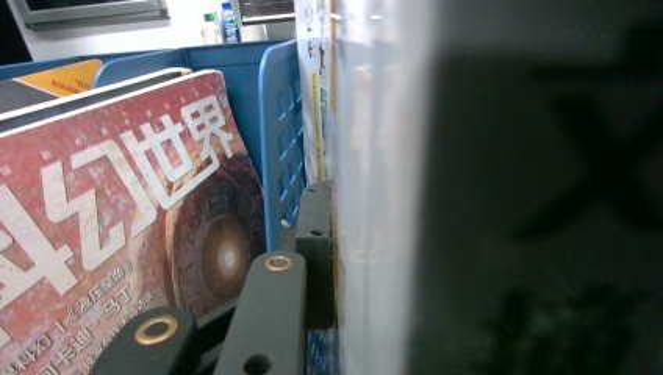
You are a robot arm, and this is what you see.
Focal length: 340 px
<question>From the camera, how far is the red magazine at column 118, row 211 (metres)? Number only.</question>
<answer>0.141</answer>
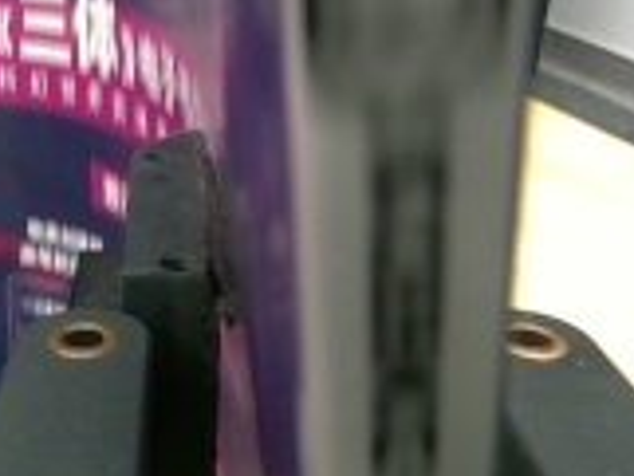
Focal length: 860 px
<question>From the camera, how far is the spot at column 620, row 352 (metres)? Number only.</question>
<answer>0.401</answer>
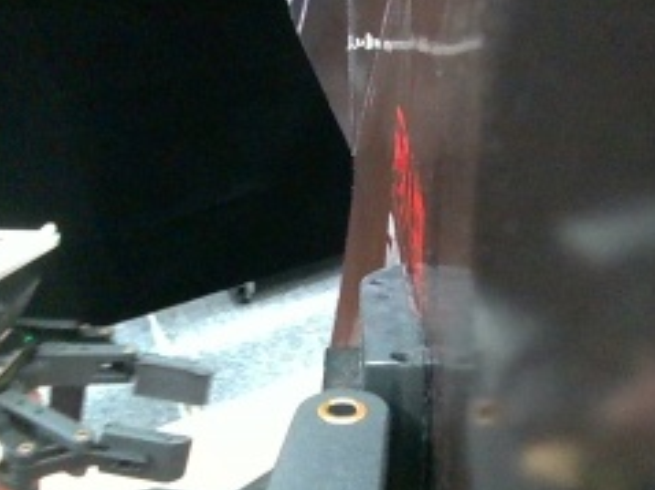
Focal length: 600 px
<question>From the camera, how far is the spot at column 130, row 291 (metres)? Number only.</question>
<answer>1.416</answer>
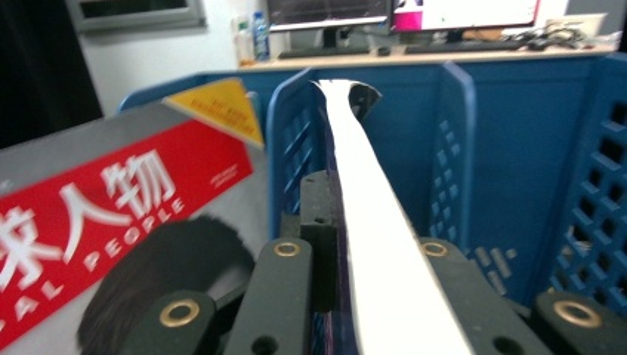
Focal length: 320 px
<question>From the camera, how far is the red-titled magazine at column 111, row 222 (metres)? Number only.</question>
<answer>0.150</answer>
